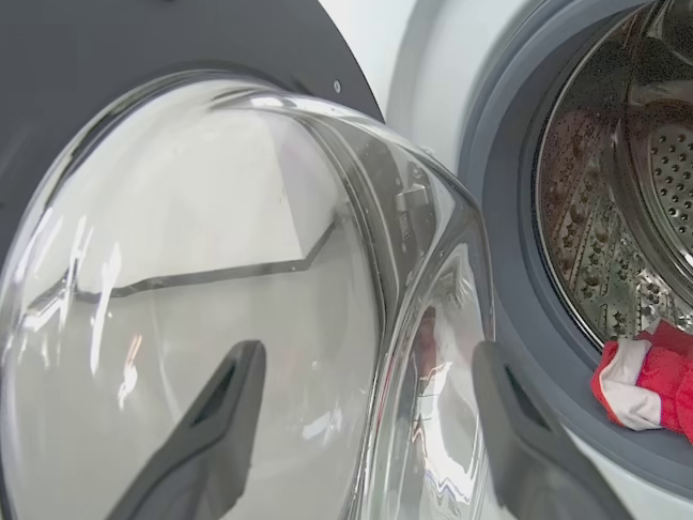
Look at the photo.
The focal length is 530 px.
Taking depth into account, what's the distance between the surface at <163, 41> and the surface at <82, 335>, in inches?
The surface at <163, 41> and the surface at <82, 335> sit about 4.4 in from each other.

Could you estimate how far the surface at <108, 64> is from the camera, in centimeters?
The camera is separated from the surface at <108, 64> by 17.8 cm.

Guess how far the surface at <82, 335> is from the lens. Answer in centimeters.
Looking through the camera, the surface at <82, 335> is about 15.8 cm away.

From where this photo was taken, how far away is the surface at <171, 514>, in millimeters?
The distance between the lens and the surface at <171, 514> is 60 mm.

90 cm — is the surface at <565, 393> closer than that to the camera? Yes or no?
Yes.

